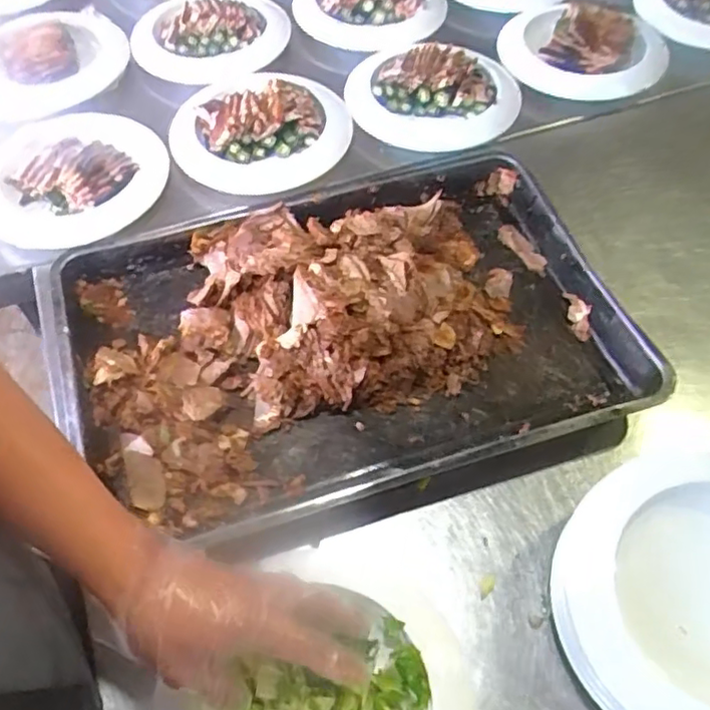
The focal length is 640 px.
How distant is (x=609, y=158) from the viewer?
1.01 meters

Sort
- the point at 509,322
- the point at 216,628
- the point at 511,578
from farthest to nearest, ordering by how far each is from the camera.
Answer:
the point at 509,322, the point at 511,578, the point at 216,628

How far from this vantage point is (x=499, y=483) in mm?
646

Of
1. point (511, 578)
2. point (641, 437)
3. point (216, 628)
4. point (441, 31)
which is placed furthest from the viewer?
point (441, 31)

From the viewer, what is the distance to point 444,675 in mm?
546

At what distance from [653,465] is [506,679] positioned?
0.754ft

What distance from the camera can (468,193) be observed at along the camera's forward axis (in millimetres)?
890

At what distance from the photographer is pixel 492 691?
540 millimetres

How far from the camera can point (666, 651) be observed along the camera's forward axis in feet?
1.71

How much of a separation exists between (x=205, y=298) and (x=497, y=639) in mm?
472

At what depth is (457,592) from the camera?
1.932 ft

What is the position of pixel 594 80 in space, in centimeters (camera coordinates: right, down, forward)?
(38.7, -44.4, 107.3)

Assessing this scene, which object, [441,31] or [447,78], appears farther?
[441,31]

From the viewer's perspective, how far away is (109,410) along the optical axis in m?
0.66

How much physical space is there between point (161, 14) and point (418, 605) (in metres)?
1.16

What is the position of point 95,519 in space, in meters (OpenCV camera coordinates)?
(-0.164, 0.105, 0.400)

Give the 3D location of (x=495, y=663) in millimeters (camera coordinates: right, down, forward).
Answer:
(122, 268, 553)

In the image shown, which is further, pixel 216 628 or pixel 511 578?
pixel 511 578

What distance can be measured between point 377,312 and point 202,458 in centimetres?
23.4

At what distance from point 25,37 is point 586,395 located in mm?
1013

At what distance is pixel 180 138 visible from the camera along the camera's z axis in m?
1.08

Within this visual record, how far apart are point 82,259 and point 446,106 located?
0.59 meters

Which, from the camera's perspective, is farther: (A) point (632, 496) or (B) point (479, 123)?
(B) point (479, 123)
